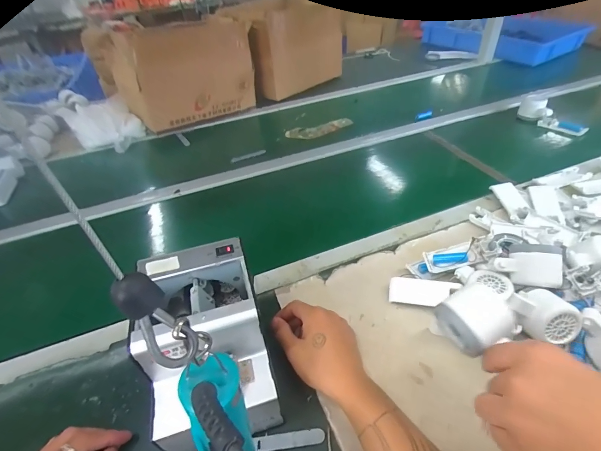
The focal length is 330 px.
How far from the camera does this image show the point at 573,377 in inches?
8.70

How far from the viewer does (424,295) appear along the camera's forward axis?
0.487 meters

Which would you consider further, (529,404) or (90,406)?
(90,406)

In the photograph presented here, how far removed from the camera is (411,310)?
1.592ft

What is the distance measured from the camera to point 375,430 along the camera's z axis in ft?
1.053

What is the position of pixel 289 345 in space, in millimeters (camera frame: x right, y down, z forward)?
(-13, 145, 398)

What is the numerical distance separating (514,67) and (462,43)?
0.281 m

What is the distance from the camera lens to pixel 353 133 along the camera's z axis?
45.62 inches

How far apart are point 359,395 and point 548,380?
0.180m

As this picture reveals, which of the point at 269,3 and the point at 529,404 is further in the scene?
the point at 269,3

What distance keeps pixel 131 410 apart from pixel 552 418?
43.3cm

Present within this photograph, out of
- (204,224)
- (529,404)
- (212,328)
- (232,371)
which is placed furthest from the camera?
(204,224)

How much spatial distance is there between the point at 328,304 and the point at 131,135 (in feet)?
2.802

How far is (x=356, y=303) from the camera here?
0.496 metres

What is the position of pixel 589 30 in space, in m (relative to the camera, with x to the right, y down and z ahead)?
(1.160, -0.781, 1.319)

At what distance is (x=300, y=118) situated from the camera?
41.05 inches

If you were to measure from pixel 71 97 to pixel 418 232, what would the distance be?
1.358m

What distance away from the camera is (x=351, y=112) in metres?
1.124

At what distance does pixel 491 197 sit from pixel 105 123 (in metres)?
1.095

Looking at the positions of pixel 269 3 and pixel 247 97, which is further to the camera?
pixel 269 3

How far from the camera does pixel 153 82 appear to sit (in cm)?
89.4

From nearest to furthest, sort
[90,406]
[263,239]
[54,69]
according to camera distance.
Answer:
[90,406], [263,239], [54,69]

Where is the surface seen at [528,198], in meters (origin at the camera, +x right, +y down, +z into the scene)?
(0.434, -0.052, 0.626)
